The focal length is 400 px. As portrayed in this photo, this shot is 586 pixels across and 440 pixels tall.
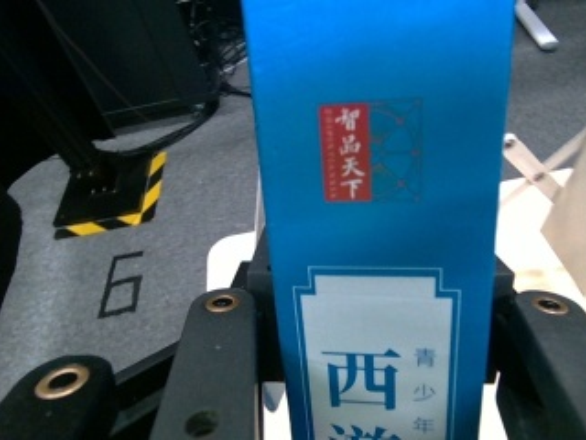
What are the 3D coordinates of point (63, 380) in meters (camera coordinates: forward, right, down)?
(0.062, -0.034, 0.024)

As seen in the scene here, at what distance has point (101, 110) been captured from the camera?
1482 millimetres

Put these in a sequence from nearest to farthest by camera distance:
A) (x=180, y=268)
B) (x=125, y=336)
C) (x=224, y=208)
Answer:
(x=125, y=336), (x=180, y=268), (x=224, y=208)

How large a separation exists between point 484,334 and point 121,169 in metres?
1.59

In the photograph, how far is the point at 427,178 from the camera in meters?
0.06

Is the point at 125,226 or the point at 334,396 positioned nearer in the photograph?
the point at 334,396

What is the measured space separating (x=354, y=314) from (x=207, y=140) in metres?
1.56

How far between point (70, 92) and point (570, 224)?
142.1 cm

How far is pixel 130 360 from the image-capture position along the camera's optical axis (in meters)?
1.06

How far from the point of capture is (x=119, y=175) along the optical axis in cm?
148.5

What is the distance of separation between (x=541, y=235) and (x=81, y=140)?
1.33 meters

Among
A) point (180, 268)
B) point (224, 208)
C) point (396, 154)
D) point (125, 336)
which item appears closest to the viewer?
point (396, 154)

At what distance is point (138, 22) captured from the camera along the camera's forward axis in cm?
132.0

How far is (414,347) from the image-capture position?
67 mm

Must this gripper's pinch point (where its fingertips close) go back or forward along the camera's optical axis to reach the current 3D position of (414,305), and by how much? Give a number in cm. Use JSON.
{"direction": "back", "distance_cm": 4.8}

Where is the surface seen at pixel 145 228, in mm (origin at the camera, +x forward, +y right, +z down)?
(1338, -476, 27)

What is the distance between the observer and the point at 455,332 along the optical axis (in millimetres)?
65

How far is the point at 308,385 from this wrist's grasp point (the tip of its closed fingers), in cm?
4.8

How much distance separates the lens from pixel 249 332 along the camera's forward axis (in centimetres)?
6.8

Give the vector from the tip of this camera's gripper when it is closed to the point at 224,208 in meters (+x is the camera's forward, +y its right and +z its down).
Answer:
(1.214, -0.240, -0.047)

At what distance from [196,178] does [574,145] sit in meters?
1.28

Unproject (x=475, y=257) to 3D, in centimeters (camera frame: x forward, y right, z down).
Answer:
(6.0, 2.9, 0.6)

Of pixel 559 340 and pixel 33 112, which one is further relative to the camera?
pixel 33 112

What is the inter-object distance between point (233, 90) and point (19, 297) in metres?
1.07

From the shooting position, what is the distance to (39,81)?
1148 mm

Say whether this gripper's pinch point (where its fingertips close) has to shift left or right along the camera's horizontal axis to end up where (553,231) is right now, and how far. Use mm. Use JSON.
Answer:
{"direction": "right", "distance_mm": 212}
